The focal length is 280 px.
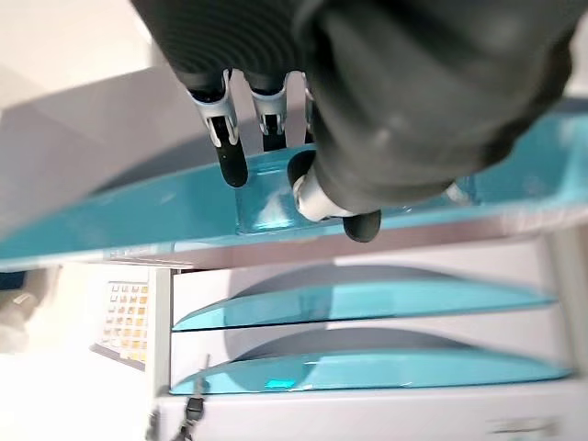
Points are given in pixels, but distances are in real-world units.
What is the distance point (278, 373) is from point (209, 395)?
0.254 ft

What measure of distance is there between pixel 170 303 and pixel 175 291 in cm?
1.4

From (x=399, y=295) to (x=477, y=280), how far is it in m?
0.070

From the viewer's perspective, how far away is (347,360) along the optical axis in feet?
0.884

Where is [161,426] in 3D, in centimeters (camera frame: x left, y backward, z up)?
(13.5, -30.1, -19.4)

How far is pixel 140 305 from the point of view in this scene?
1.443 feet

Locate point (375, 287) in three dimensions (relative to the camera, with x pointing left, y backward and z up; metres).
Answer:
(-0.084, -0.277, -0.044)

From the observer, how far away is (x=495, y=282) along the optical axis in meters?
0.259

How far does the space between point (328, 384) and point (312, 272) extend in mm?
108

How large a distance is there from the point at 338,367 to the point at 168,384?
0.184 m

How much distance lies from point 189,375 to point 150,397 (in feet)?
0.144

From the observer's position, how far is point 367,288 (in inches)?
10.96

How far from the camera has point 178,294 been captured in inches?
12.88

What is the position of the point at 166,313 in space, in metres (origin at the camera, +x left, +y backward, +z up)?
(0.139, -0.321, -0.080)

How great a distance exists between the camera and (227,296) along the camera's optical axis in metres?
0.312

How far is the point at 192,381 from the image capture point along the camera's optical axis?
0.299 m

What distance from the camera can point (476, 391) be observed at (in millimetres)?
247

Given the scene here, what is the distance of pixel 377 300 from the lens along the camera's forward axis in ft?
0.903
